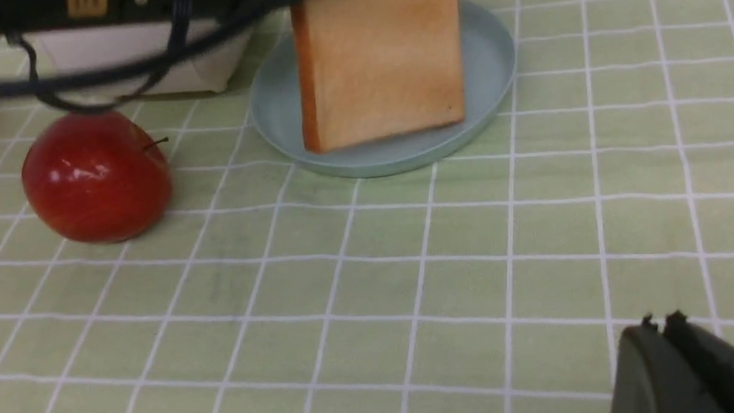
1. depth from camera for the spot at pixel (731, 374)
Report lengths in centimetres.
approximately 8.9 cm
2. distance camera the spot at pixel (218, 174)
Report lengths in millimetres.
approximately 469 mm
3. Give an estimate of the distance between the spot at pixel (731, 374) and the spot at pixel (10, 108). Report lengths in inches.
approximately 24.3 in
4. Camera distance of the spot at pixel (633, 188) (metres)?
approximately 0.377 m
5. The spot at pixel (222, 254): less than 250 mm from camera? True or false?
false
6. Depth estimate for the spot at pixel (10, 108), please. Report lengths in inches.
approximately 23.1 in
